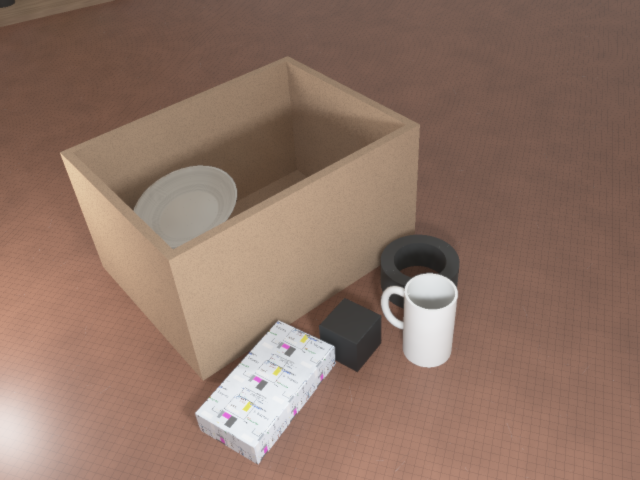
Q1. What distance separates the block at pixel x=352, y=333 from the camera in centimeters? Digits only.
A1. 85.9

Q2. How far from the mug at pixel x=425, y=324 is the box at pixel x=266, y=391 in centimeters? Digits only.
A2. 21.4

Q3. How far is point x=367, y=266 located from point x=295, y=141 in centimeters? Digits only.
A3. 30.1

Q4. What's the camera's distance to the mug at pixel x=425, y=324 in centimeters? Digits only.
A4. 83.0

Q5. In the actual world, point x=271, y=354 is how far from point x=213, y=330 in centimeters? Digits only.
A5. 8.1

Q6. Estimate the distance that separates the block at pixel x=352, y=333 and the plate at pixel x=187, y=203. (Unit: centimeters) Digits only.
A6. 32.8

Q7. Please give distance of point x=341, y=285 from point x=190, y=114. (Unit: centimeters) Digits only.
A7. 34.7

